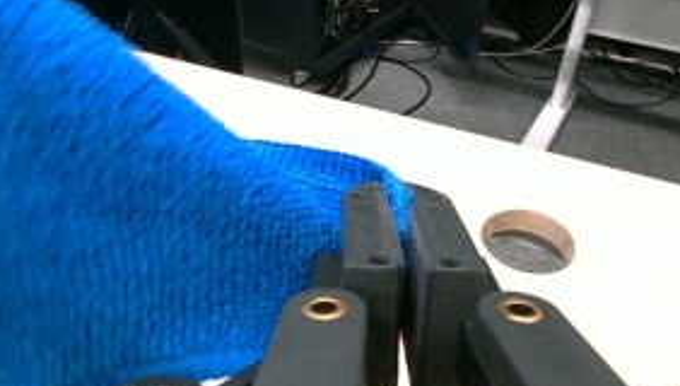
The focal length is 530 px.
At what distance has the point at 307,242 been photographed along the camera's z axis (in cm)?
11.9

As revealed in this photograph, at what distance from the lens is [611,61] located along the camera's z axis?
5.750ft

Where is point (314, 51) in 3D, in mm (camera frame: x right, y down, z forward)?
(-73, -413, 1553)

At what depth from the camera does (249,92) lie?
1.349 feet

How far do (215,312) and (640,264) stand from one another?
235 millimetres

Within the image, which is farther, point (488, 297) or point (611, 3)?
point (611, 3)

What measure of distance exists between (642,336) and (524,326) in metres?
0.21

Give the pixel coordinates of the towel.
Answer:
(20, 199)

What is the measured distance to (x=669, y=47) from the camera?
132.1 cm

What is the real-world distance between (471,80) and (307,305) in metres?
1.73

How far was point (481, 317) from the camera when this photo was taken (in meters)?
0.07

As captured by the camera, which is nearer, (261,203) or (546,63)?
(261,203)

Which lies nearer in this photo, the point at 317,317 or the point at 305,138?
the point at 317,317

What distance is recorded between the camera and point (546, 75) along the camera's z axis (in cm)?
170.5

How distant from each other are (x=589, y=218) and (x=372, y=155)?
0.14 m

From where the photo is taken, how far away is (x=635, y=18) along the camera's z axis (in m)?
1.32

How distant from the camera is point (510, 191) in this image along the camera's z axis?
0.31 m

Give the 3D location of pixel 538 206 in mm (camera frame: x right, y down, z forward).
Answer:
(115, 8, 300)
